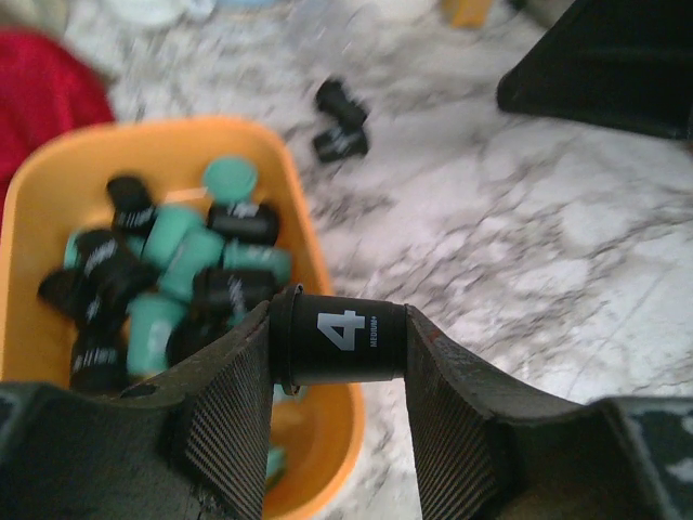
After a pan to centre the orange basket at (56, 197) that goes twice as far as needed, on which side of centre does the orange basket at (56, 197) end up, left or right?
right

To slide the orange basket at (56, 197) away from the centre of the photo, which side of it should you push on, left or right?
right

